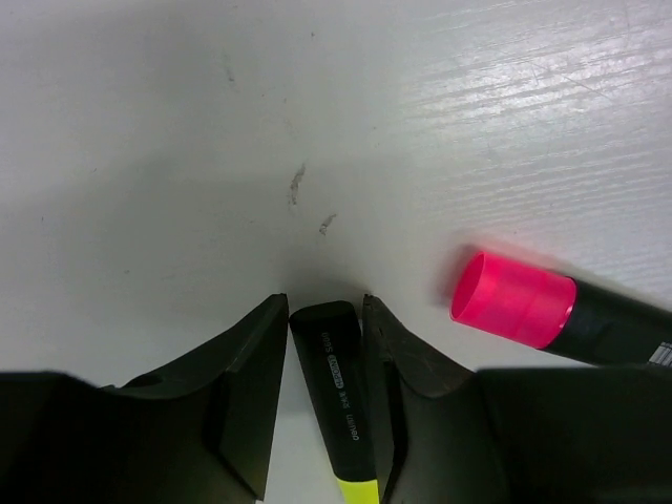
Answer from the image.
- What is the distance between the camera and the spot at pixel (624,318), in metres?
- 0.132m
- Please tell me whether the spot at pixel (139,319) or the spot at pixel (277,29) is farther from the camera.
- The spot at pixel (139,319)
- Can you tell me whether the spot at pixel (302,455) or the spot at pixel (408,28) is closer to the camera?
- The spot at pixel (408,28)
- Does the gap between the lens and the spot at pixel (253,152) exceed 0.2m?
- No
